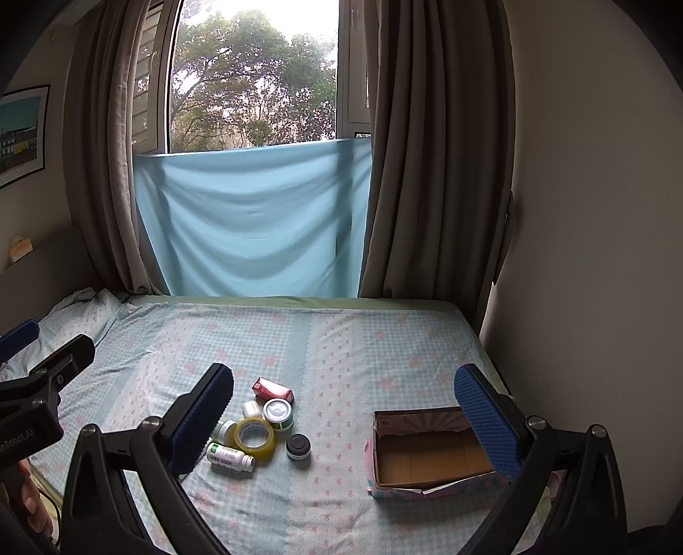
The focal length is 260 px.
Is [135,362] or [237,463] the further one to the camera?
[135,362]

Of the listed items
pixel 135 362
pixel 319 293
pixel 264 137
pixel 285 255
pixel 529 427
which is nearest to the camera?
pixel 529 427

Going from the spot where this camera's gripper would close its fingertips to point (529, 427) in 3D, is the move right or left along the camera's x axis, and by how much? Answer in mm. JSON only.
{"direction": "right", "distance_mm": 64}

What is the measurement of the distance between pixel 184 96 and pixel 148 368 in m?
1.215

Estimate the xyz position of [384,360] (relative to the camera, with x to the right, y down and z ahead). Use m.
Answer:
(0.127, 0.206, 0.770)

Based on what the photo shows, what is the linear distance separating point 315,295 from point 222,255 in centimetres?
51.4

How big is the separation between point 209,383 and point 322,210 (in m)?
1.086

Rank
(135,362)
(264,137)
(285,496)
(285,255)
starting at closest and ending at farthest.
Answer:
(285,496) < (135,362) < (264,137) < (285,255)

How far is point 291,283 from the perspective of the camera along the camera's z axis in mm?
1277

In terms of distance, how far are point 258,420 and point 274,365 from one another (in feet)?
0.714

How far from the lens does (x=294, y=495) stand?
41.9 centimetres

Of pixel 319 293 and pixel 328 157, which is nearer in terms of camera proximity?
pixel 328 157

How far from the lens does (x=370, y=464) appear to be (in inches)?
17.78

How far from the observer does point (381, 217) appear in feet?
3.013

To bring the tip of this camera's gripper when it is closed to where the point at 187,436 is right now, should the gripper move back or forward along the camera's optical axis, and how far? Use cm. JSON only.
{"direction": "back", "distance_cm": 5.9}

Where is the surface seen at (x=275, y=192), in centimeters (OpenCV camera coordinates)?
(-28.8, -43.2, 106.2)

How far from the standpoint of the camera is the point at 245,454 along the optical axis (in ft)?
1.561

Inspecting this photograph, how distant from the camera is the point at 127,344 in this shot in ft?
2.454

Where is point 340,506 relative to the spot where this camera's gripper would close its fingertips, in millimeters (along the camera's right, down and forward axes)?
(-6, 398, 272)

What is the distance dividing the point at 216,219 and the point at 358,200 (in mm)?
668

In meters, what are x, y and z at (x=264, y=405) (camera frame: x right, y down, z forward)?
(-0.186, 0.273, 0.571)

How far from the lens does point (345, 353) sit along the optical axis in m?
0.797

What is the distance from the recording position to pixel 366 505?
40.2cm

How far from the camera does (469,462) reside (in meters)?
0.458

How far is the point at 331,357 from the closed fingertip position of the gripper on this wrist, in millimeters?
669

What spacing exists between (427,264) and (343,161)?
1.810 feet
